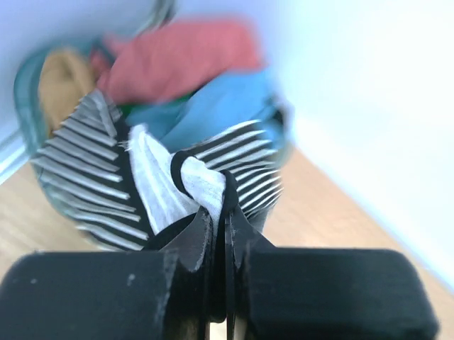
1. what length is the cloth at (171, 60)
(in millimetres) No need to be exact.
Looks like 223mm.
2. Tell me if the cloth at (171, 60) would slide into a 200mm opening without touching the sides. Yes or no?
yes
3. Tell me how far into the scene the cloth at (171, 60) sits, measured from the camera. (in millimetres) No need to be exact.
376mm, roughly.
